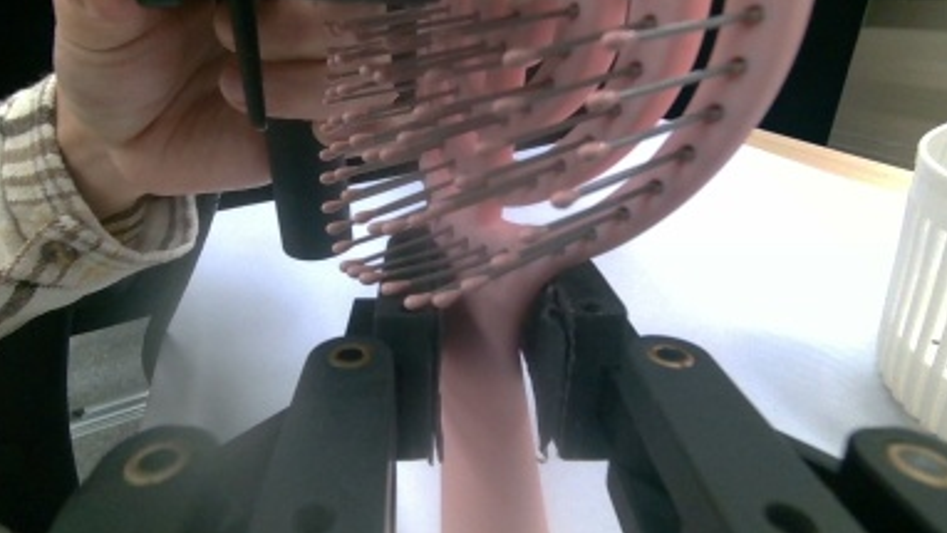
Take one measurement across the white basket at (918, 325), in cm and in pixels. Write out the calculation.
True size ≈ 10.3 cm
Edge pixels: (918, 147), (918, 420)
Apparent size = 420 − 147 = 273 px
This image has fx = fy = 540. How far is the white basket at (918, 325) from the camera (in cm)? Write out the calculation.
Depth = focal length × true size ÷ apparent size = 540 × 10.3 ÷ 273 = 20.4 cm
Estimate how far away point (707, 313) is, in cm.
28.8
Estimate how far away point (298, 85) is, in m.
0.141
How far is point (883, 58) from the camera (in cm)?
116.5
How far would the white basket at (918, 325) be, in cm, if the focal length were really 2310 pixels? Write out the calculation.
Depth = focal length × true size ÷ apparent size = 2310 × 10.3 ÷ 273 = 87.2 cm
